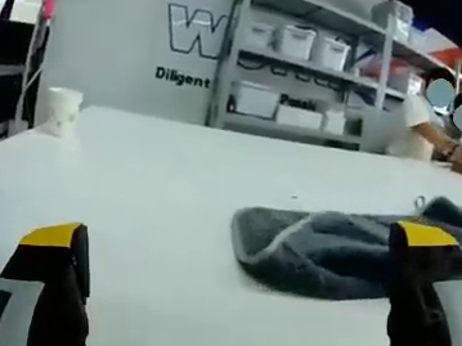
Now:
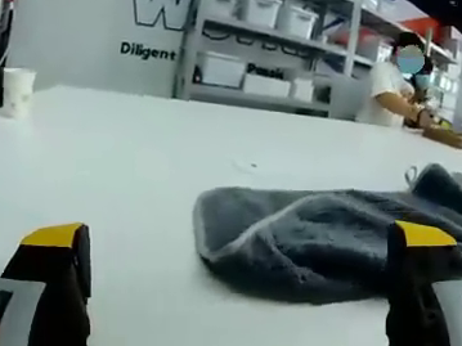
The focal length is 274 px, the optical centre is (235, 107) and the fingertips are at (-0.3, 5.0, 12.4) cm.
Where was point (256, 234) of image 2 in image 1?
[283, 241]
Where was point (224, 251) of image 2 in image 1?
[260, 256]
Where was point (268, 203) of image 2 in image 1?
[292, 219]
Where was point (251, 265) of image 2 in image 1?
[282, 267]
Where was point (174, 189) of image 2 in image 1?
[208, 209]
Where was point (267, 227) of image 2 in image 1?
[290, 235]
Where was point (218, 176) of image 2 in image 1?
[248, 199]
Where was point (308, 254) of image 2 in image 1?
[326, 257]
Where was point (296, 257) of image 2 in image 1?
[317, 260]
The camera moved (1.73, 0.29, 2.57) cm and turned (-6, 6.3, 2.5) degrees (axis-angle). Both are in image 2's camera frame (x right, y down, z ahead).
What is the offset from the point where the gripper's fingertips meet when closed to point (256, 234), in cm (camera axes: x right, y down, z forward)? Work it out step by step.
In image 1: (283, 241)
Lens distortion: too large to triangulate
Estimated depth ≈ 18.0 cm
Right of the camera ≈ 1.5 cm
Down from the camera ≈ 9.1 cm
Offset = (right, down, depth) − fingertips = (1.5, 9.1, 18.0) − (-0.3, 5.0, 12.4) = (1.8, 4.1, 5.6) cm
Is that point where the fingertips would close? no
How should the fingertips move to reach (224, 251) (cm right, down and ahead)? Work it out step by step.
In image 1: (260, 256)
Lens distortion: too large to triangulate
Estimated depth ≈ 16.4 cm
Right of the camera ≈ -0.8 cm
Down from the camera ≈ 9.6 cm
Offset = (right, down, depth) − fingertips = (-0.8, 9.6, 16.4) − (-0.3, 5.0, 12.4) = (-0.5, 4.6, 4.0) cm
Is that point where the fingertips would close? no
